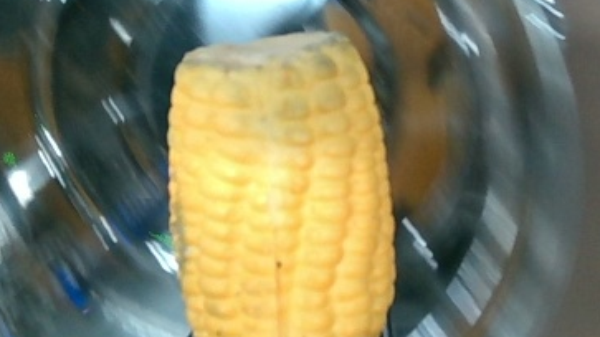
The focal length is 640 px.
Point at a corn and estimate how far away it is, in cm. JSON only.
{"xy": [283, 228], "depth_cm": 11.4}
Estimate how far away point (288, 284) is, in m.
0.116
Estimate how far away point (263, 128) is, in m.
0.112
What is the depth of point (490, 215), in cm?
22.2
